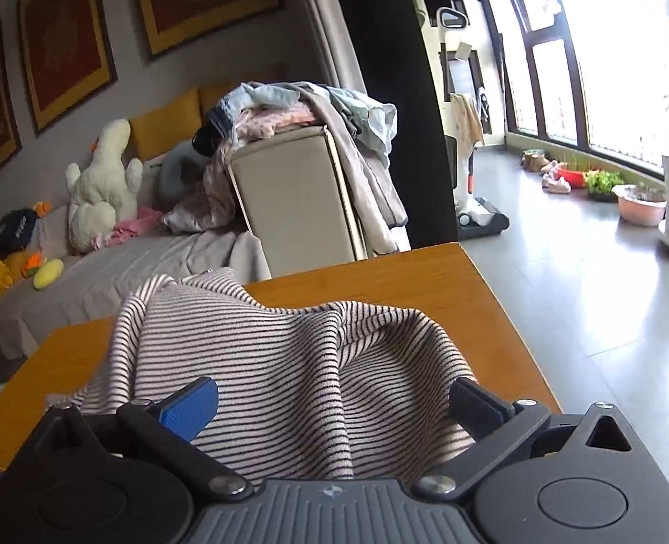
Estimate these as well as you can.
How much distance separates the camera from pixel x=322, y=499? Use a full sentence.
From the lens, pixel x=322, y=499 is about 50 mm away.
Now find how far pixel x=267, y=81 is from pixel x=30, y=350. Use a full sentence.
Pixel x=267, y=81 lies at a distance from pixel x=30, y=350 of about 1520 mm.
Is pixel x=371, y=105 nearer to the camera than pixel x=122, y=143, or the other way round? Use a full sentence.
Of pixel x=122, y=143 and pixel x=371, y=105, the shallower in depth is pixel x=371, y=105.
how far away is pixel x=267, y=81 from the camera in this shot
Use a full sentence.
The distance between the camera and pixel x=267, y=81 comes out to 1422 mm.
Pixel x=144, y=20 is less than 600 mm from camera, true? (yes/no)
no
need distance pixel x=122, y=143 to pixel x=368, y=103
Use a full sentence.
The estimated distance from pixel x=368, y=103 to pixel x=122, y=143 is 1146 mm.
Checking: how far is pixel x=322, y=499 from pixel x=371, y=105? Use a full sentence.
The distance of pixel x=322, y=499 from pixel x=371, y=105 is about 1040 mm.
